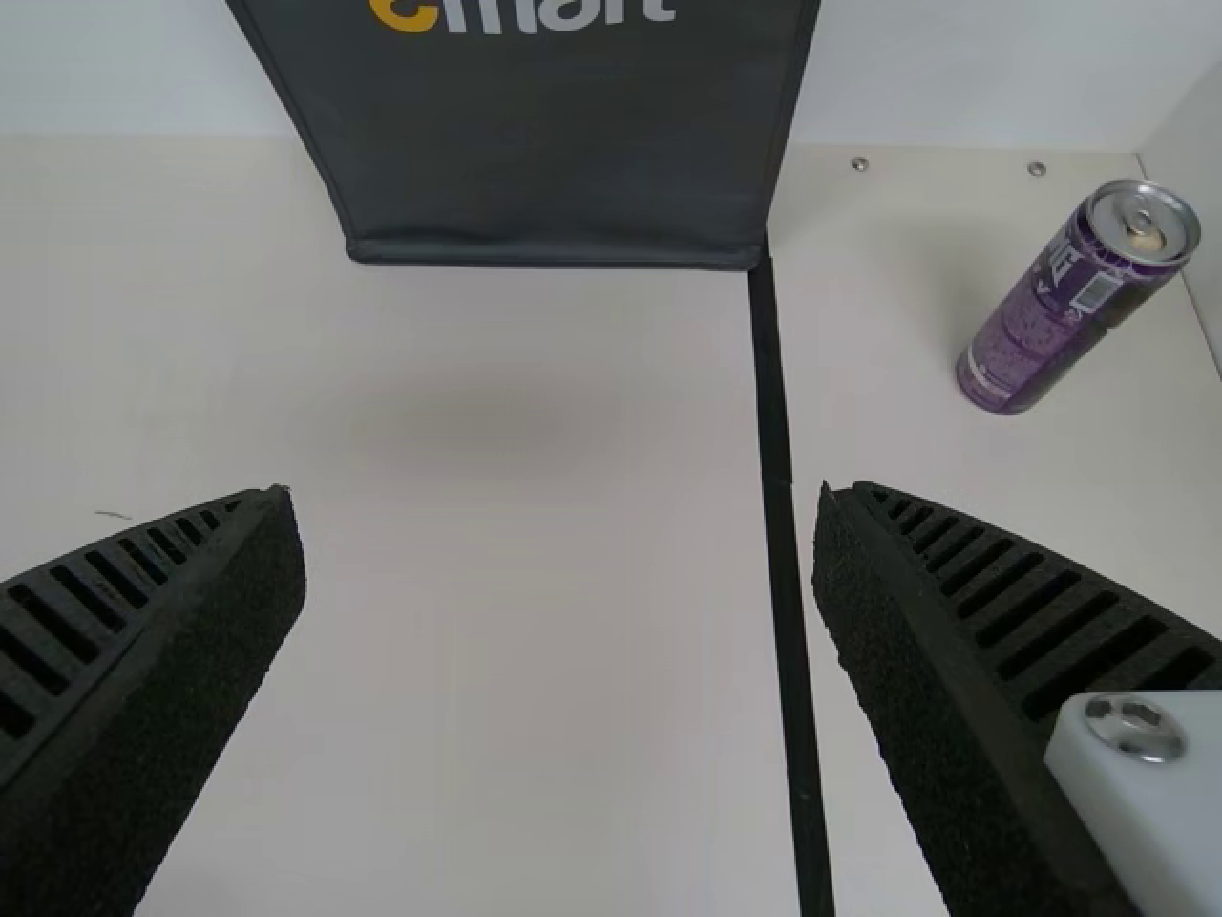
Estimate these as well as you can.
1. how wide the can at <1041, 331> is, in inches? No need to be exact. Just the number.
2
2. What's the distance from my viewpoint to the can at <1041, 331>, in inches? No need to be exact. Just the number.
17
